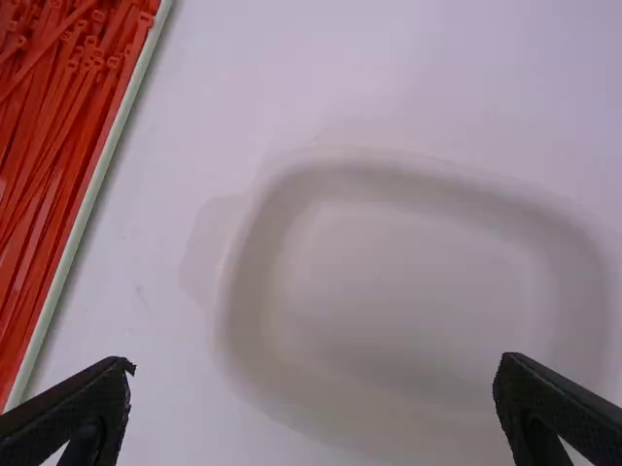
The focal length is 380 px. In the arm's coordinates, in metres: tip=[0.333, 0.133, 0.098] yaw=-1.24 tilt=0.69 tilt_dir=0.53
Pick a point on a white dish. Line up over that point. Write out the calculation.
White dish: at (387, 271)
Going straight down, the gripper lands at: (352, 345)
Error right in the picture ≈ 0.022 m
Error up in the picture ≈ 0.042 m
Picture right, in the arm's axes = (cos(yaw), sin(yaw)) = (cos(-1.24), sin(-1.24)) = (0.325, -0.946)
Picture up, in the arm's axes = (-sin(yaw), cos(yaw)) = (0.946, 0.325)
Move = error right × picture right + error up × picture up = 0.022 × (0.325, -0.946) + 0.042 × (0.946, 0.325) = (0.047, -0.007) m
Goal = tip + move = (0.333, 0.133) + (0.047, -0.007) = (0.380, 0.126) m
Length of the move = √(0.047² + (-0.007)²) = 0.048 m
Lined up to begin with (within 0.02 m)? 0.048 ≥ 0.02, so no
